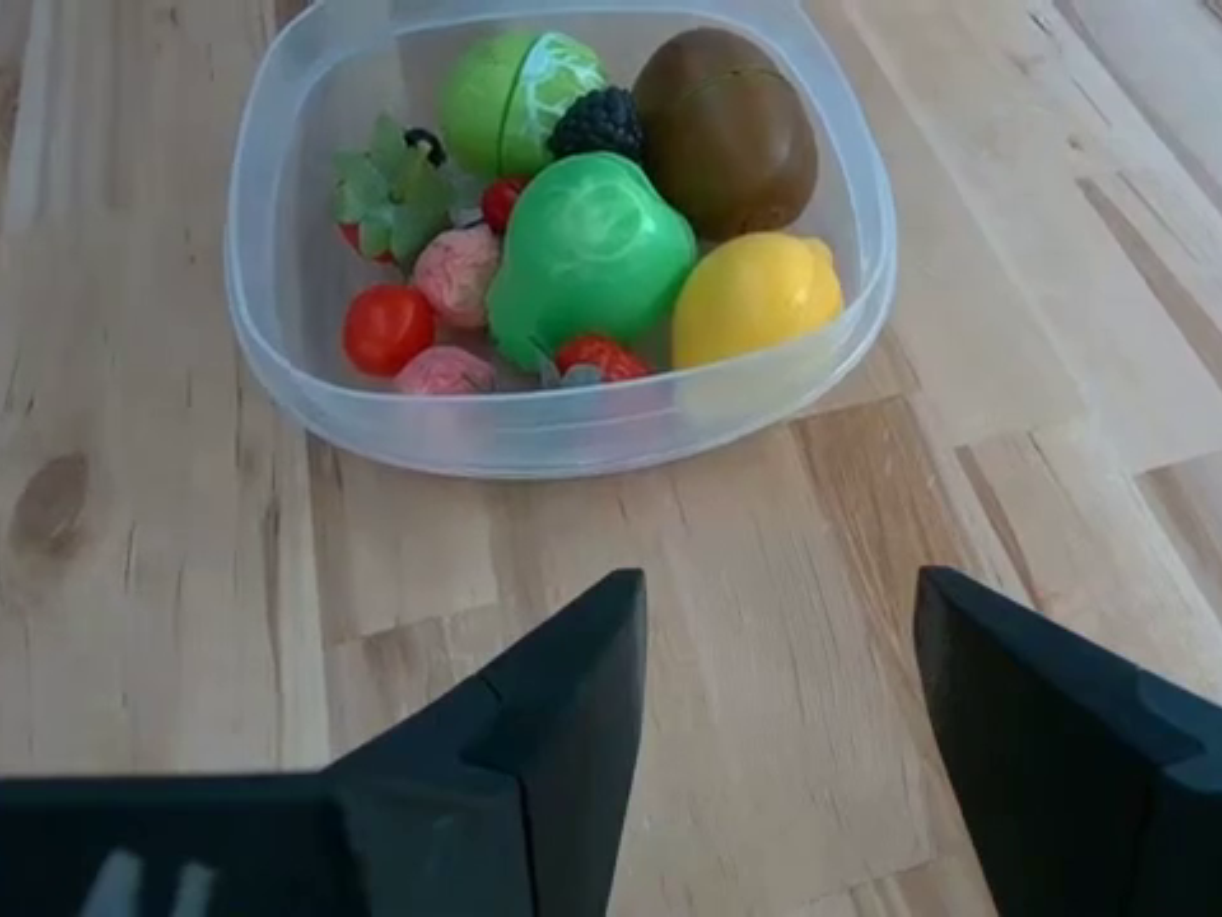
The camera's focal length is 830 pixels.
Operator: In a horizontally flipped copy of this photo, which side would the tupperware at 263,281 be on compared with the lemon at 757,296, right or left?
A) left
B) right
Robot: B) right
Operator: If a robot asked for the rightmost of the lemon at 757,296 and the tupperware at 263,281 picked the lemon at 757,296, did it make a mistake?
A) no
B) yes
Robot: A) no
